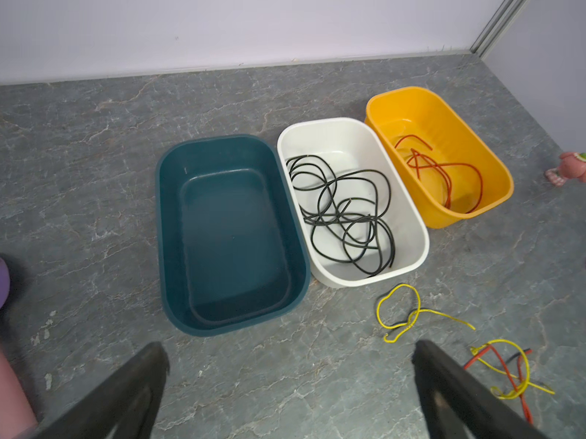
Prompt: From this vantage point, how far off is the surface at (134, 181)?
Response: 382 mm

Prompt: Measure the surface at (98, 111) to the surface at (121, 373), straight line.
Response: 516 mm

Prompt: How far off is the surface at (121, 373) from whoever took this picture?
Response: 73 mm

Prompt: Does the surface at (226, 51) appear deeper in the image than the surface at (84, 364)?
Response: yes

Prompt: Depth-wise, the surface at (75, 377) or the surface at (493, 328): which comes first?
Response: the surface at (75, 377)

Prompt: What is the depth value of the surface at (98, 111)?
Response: 431 mm

